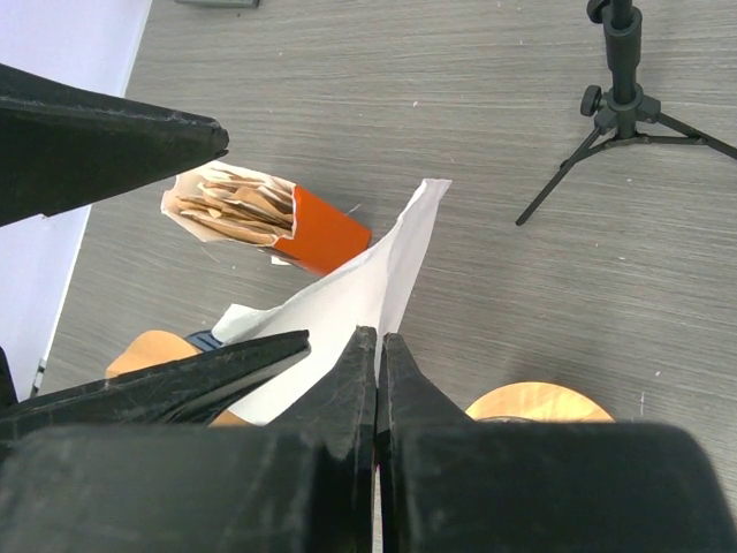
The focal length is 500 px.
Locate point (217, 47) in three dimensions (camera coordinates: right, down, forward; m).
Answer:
(-0.195, -0.296, 0.653)

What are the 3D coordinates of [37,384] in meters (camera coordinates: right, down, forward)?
(-0.491, 0.160, 0.752)

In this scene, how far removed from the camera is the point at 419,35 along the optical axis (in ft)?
1.673

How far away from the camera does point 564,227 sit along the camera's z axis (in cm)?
41.0

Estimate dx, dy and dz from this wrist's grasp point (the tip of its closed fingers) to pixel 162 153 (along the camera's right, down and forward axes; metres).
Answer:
(-0.063, -0.056, -0.002)

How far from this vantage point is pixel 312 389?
0.318 feet

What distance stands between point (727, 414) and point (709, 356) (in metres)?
0.041

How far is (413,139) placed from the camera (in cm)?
49.1

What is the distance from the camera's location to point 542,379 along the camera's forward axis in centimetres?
39.7

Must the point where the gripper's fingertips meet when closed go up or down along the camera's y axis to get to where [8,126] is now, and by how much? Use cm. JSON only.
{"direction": "up", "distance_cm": 5.4}

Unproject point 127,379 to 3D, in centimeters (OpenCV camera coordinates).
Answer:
(-4.9, 2.1, 10.4)

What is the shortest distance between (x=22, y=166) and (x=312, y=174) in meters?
0.421

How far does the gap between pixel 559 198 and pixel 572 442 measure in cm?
41.8

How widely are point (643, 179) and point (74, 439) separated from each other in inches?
17.13

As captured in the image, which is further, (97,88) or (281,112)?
(97,88)

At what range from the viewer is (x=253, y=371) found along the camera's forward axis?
4.89 inches

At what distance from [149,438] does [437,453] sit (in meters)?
0.020

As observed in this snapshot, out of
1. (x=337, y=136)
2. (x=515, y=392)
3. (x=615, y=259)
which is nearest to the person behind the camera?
(x=515, y=392)

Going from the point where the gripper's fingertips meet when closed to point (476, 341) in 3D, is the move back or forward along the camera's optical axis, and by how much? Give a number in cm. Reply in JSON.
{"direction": "forward", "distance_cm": 27.9}

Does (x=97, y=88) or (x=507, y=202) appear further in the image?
(x=97, y=88)

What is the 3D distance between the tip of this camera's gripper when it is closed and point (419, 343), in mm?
309

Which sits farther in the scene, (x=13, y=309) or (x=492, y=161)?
(x=13, y=309)

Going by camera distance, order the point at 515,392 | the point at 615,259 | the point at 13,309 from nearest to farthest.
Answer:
the point at 515,392
the point at 615,259
the point at 13,309

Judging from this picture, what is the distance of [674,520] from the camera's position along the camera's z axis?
0.030m

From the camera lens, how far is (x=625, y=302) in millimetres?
378

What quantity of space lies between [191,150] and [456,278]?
1.070ft

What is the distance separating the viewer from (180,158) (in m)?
0.152
